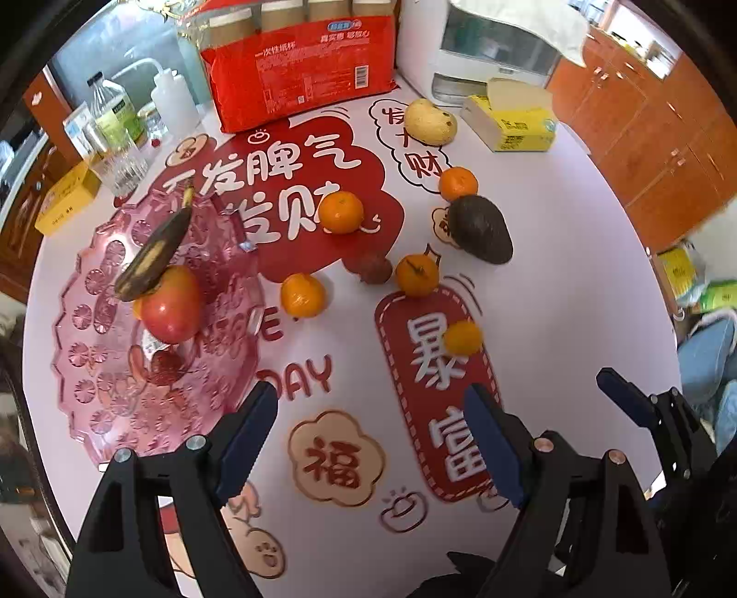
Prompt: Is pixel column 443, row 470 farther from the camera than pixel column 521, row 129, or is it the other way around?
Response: Pixel column 521, row 129

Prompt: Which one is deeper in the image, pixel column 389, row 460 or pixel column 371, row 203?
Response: Pixel column 371, row 203

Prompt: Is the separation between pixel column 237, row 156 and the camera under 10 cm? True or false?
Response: False

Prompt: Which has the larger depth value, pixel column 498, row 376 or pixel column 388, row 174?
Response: Pixel column 388, row 174

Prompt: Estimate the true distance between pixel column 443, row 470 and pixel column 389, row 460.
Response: 5.1 cm

